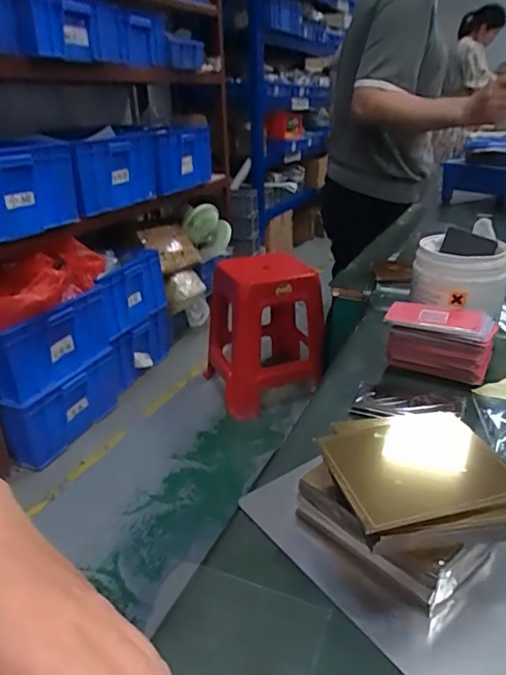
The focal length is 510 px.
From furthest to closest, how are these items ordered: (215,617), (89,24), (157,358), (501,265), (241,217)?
(241,217)
(157,358)
(89,24)
(501,265)
(215,617)

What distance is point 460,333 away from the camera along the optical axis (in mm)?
456

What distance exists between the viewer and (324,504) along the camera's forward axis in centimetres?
31.5

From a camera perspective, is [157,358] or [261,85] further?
[261,85]

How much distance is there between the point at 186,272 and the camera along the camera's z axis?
218.0cm

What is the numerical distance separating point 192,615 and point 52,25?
4.838 ft

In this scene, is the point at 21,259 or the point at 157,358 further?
the point at 157,358

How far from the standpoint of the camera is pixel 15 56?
50.84 inches

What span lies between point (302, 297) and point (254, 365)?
280mm

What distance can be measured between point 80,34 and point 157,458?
1253 millimetres

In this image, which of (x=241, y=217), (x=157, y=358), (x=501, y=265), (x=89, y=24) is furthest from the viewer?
(x=241, y=217)

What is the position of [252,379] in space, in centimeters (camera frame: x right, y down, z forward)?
(-0.3, 14.1, 171.8)

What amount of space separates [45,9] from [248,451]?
51.23 inches

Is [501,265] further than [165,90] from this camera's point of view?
No

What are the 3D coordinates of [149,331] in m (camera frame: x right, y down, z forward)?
(-0.407, -0.023, 2.027)

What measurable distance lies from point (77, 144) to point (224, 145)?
93.5cm

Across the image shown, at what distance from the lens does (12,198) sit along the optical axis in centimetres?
134.5

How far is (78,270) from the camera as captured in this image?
1611mm

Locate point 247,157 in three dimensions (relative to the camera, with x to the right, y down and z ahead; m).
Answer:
(-0.030, -0.984, 2.795)

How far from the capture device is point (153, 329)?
6.729 feet

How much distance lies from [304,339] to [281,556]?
1.750 m

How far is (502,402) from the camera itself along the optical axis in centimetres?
39.9

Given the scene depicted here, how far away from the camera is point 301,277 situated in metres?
1.672
